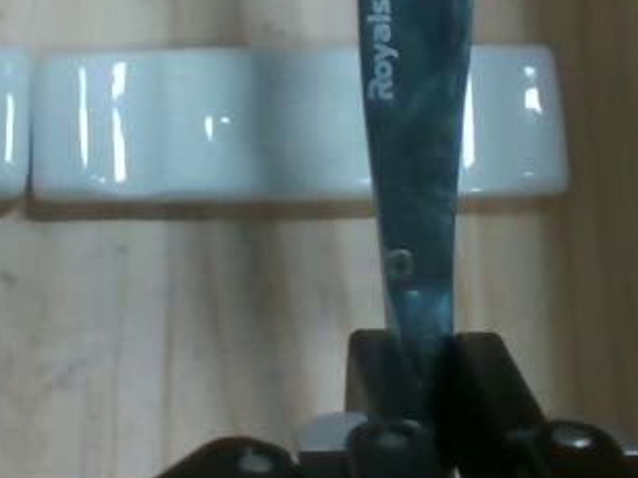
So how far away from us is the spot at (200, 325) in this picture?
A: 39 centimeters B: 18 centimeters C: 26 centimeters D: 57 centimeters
C
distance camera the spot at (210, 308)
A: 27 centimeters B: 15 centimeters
A
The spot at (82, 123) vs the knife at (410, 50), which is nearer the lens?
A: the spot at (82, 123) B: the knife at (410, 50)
B
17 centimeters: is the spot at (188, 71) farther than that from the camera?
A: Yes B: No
A
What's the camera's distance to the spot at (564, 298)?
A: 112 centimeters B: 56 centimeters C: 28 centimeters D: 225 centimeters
C
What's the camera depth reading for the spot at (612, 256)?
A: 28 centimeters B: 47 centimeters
A
